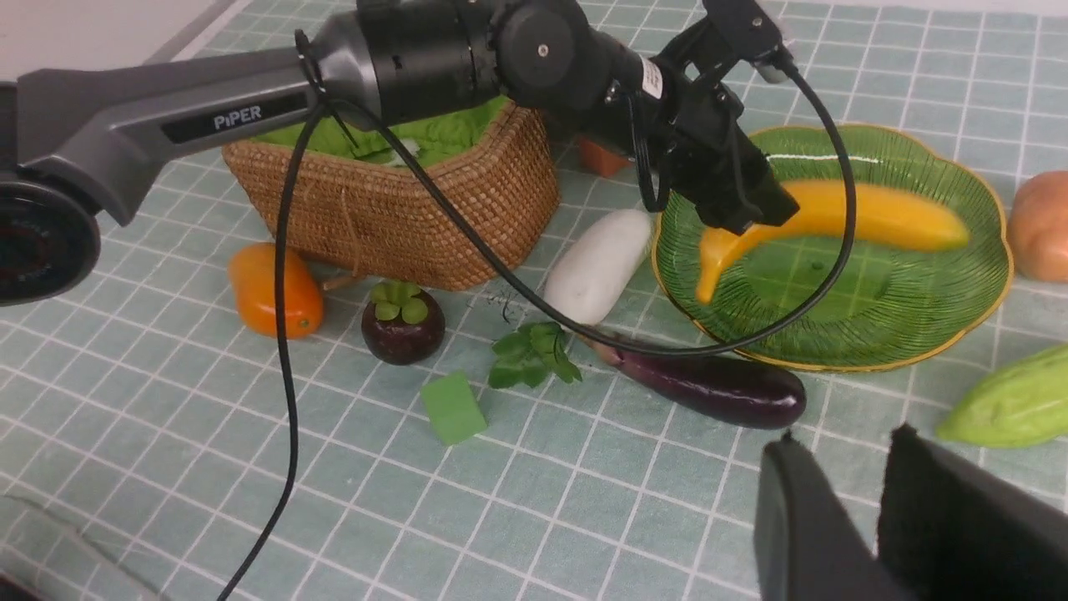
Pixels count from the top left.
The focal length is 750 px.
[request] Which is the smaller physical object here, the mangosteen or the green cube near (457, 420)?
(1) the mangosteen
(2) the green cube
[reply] (2) the green cube
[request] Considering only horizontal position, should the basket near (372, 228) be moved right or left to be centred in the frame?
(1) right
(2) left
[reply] (1) right
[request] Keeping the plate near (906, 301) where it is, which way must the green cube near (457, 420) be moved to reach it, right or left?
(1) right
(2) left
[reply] (1) right
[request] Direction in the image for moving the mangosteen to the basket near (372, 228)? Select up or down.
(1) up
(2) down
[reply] (1) up
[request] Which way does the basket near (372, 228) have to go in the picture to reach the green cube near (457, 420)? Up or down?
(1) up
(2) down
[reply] (2) down
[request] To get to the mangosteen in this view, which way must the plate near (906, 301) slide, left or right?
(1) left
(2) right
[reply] (1) left
